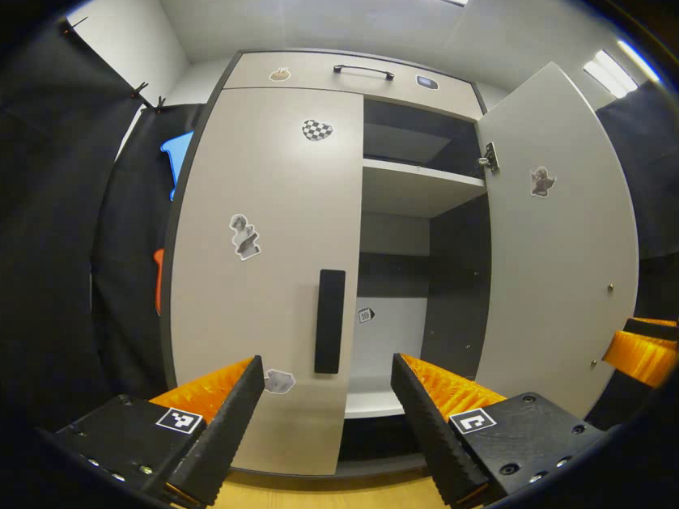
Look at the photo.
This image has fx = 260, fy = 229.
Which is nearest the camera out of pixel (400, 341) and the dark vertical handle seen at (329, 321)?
The dark vertical handle seen at (329, 321).
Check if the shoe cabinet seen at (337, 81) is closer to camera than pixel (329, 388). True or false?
False.
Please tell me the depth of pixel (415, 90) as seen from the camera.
I'd say 36.6 cm.
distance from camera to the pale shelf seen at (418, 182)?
39.2 cm from the camera.
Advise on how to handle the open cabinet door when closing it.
Push it gently near its free edge so that it swings on its hinges, and keep the gripper clear of the gap.
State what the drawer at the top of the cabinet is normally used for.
It is normally used for storing small items and keeping them out of sight.
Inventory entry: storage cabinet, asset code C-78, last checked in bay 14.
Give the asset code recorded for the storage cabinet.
C-78
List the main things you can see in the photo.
There is a pale cabinet with one door open, a drawer on top, stickers on its surfaces, black curtains, and a gripper with orange and black fingers.
